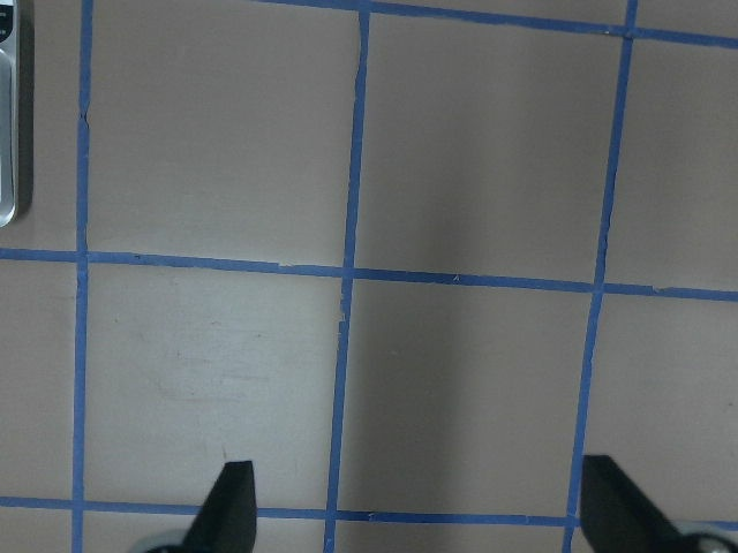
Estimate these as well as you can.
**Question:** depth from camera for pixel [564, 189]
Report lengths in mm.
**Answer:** Approximately 505 millimeters.

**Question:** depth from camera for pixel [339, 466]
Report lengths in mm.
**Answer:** Approximately 519 millimeters.

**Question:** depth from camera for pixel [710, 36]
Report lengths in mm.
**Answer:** Approximately 497 millimeters.

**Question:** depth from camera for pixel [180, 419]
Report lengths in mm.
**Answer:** Approximately 506 millimeters.

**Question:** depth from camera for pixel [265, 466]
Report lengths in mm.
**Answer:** Approximately 515 millimeters.

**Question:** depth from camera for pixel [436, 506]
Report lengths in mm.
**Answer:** Approximately 530 millimeters.

